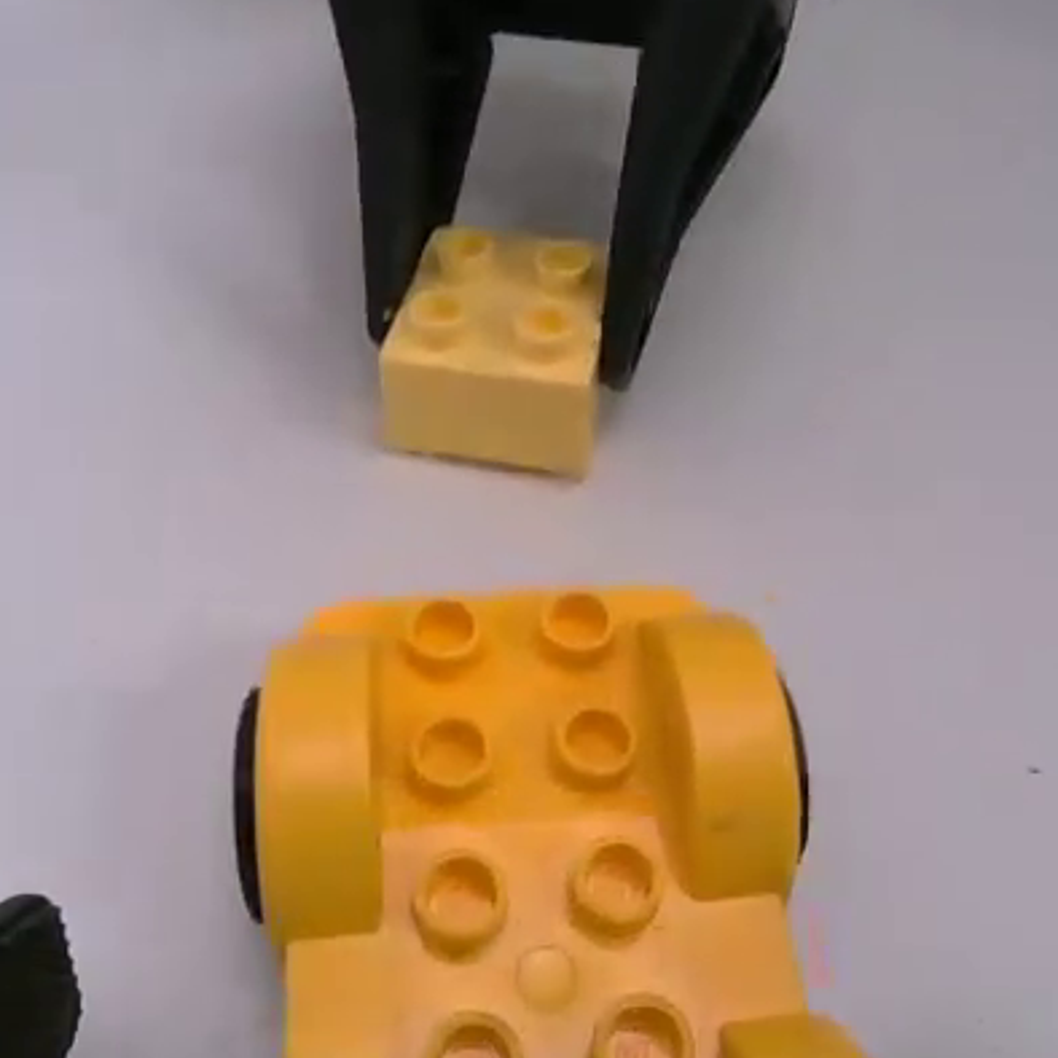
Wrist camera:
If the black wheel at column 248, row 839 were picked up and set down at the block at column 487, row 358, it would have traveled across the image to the right.
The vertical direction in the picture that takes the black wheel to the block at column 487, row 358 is up.
